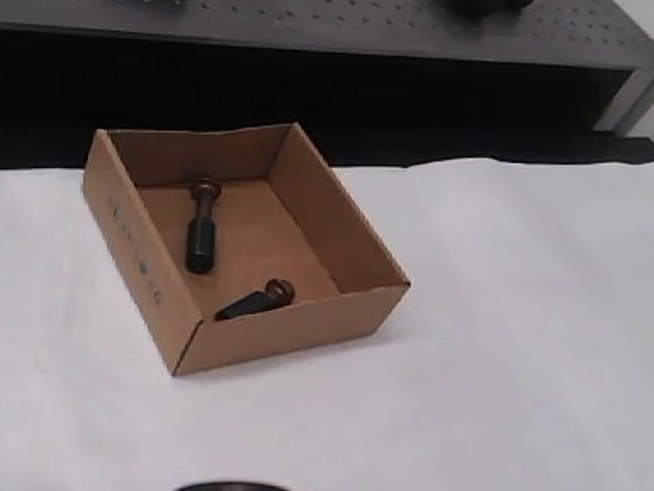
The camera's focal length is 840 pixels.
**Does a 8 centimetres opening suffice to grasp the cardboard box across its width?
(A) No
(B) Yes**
(A) No

